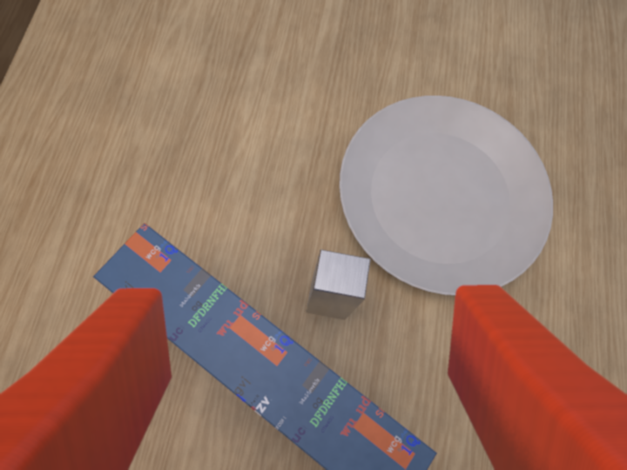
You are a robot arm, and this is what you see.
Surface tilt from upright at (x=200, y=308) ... 90 degrees
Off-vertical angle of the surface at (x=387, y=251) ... 62 degrees
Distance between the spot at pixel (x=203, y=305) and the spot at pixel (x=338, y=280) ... 3.0 inches
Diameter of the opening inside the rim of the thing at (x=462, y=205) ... 6.6 inches
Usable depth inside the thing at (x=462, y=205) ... 0.6 inches
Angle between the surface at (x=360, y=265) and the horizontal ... 0 degrees
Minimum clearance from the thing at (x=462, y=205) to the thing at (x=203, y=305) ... 3.4 inches
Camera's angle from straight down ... 18 degrees
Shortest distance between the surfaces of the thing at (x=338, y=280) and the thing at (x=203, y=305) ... 1.2 inches
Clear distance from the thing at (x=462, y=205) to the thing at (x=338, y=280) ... 0.9 inches
